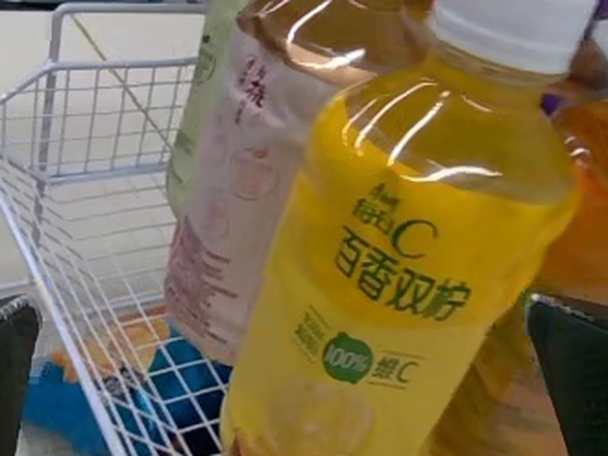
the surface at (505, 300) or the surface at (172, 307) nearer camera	surface at (505, 300)
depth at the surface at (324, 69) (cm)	21.0
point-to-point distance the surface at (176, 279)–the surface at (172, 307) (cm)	1.2
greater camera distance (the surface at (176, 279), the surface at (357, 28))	surface at (176, 279)
